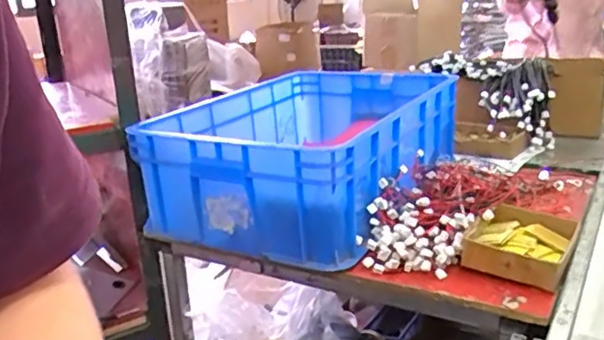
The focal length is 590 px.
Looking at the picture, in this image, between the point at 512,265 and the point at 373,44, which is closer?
the point at 512,265

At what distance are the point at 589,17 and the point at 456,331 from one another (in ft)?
3.217

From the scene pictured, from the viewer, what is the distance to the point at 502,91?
1278 millimetres

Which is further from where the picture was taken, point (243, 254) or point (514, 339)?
point (243, 254)

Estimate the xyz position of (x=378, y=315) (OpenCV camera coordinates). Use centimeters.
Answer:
(17.6, 33.5, 136.5)

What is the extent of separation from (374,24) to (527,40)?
17.68 inches

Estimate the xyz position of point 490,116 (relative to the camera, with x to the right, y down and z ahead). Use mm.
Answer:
(415, -119, 1304)

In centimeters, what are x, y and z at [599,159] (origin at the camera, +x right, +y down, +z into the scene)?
(62.0, -2.3, 123.5)

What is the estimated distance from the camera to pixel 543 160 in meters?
1.254

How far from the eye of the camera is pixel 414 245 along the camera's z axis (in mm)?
862

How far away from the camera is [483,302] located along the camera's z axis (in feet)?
2.550

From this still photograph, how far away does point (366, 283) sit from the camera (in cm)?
87.6

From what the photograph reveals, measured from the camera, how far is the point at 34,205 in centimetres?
27.2

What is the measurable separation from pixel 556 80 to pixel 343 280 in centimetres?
82.4

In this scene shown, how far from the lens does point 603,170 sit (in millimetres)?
1170

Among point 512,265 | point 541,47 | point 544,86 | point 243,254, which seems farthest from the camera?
point 541,47

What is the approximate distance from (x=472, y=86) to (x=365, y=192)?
55.0 centimetres

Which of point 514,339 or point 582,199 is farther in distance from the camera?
point 582,199

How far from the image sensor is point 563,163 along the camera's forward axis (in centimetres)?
121.1

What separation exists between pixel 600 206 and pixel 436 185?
282mm

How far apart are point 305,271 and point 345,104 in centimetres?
55.4

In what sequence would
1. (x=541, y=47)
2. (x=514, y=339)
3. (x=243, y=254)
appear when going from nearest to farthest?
(x=514, y=339) < (x=243, y=254) < (x=541, y=47)

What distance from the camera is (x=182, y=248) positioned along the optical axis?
3.465ft
